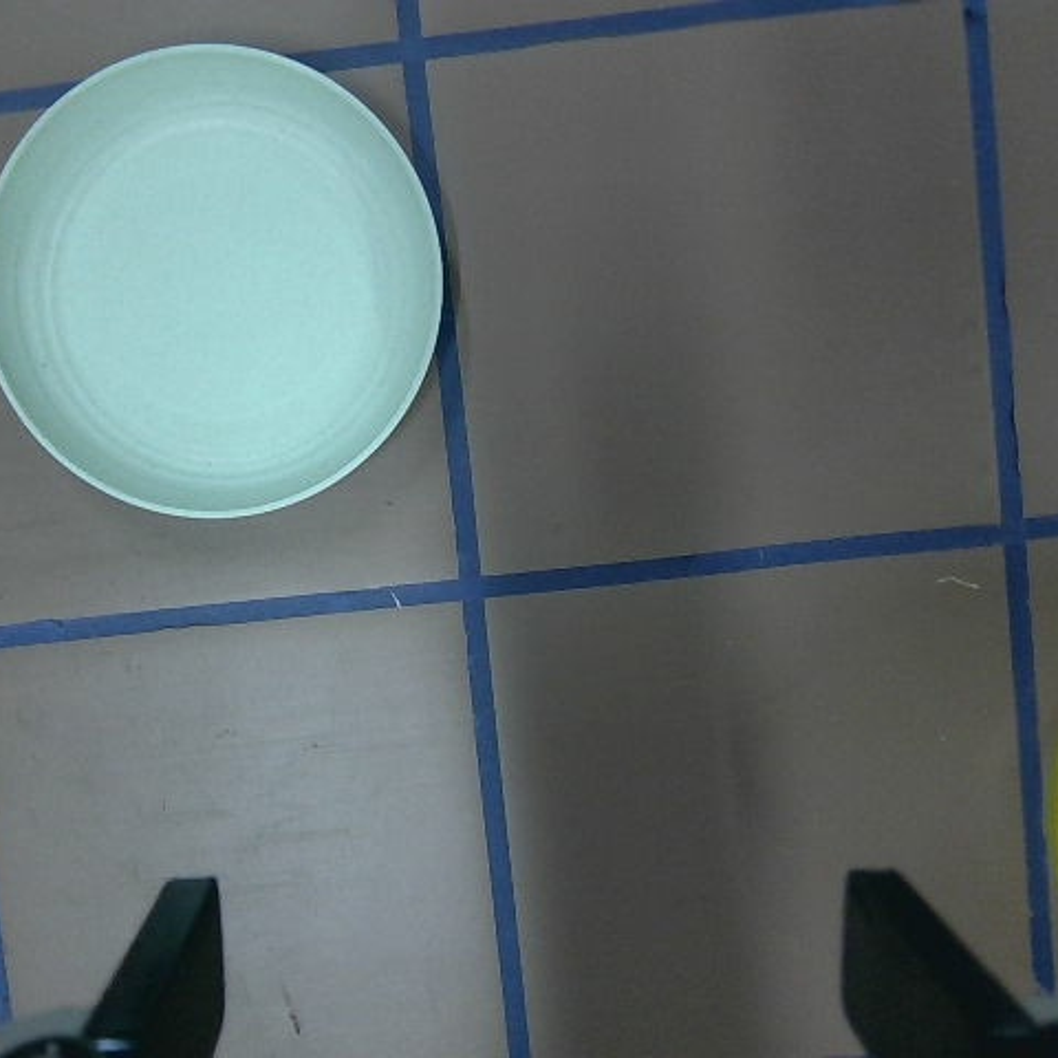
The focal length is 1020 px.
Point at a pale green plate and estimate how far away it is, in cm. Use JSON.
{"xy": [208, 270], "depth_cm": 45.4}
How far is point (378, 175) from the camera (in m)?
0.440
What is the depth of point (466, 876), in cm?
46.8
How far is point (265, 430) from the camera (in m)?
0.457
